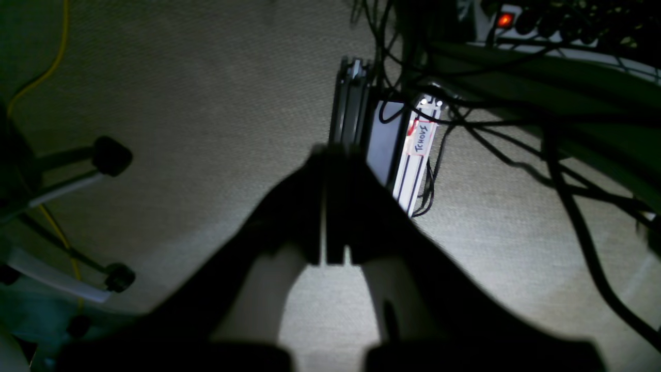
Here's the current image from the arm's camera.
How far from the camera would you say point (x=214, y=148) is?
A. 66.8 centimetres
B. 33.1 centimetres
A
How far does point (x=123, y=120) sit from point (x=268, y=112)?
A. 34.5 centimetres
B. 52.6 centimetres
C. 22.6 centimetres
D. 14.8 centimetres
A
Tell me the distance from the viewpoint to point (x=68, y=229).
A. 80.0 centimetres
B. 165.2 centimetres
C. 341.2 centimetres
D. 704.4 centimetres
A
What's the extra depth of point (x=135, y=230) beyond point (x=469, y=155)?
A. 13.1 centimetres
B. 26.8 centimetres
A
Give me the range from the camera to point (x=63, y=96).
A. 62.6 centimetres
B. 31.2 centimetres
A
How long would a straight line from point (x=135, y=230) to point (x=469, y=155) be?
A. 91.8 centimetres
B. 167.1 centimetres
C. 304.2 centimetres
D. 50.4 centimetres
A
